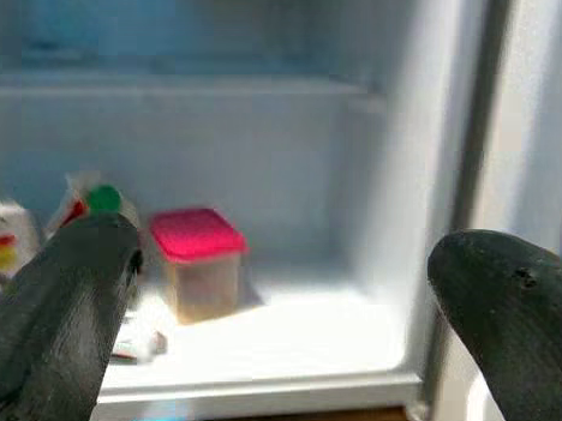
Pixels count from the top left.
**Let me know the depth of the surface at (527, 30). Measure in metres. Leave out the unit.**
0.211

**What distance separates the surface at (341, 420) from the camera in metres? Leave out the unit.**
0.363

**How far from the camera would you say the surface at (402, 266) is in metres? Leave out the unit.**
0.360

**The surface at (364, 262) vs the surface at (423, 334): is the first one farther from the camera? Return a boolean.**
True

**Need to know if the surface at (539, 317) is further from the camera than the surface at (246, 275). Return a boolean.**
False

**What's the spatial distance between the surface at (423, 334) and the surface at (527, 30) in metres? Leave out the unit.**
0.216

